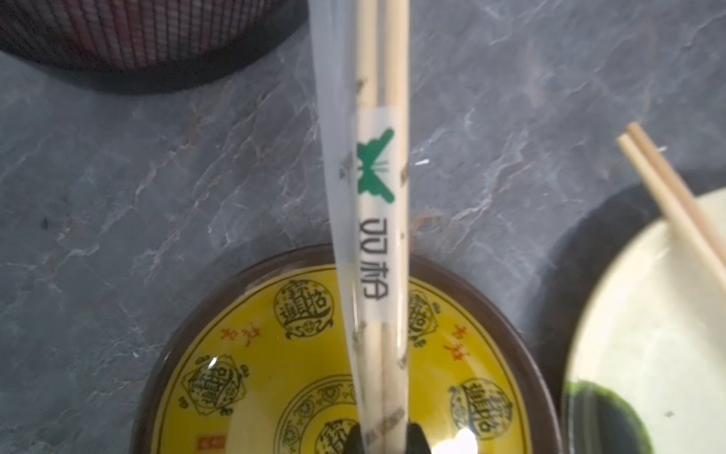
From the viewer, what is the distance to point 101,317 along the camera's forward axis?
0.139 meters

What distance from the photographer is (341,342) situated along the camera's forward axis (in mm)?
127

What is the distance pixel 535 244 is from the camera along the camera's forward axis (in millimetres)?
129

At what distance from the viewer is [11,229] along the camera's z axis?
0.473 ft

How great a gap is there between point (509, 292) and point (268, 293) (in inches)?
3.66

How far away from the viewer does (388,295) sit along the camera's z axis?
0.234ft

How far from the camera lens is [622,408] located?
118 millimetres

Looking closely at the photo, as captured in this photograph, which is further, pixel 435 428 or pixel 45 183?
pixel 45 183

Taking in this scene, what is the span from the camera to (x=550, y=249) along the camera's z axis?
0.423 ft

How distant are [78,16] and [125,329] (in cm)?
10.1

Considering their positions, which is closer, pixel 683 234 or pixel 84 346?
pixel 683 234

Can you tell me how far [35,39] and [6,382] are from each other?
12.4 centimetres

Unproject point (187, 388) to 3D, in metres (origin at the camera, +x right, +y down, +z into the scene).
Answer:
(-0.063, 0.055, 0.122)

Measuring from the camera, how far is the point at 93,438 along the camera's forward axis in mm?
135

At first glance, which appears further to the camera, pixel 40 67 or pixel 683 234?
pixel 40 67

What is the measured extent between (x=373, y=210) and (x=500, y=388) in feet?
0.294

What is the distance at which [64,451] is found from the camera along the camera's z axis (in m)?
0.136

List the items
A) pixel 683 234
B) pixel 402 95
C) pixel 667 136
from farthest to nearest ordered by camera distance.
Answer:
pixel 667 136, pixel 683 234, pixel 402 95

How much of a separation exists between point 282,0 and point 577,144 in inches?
4.84

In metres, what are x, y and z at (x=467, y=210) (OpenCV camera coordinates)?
(0.042, -0.006, 0.132)

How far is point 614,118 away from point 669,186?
0.127ft

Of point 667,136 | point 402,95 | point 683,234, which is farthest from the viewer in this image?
point 667,136

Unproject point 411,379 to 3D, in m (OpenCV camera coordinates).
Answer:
(0.019, 0.055, 0.124)
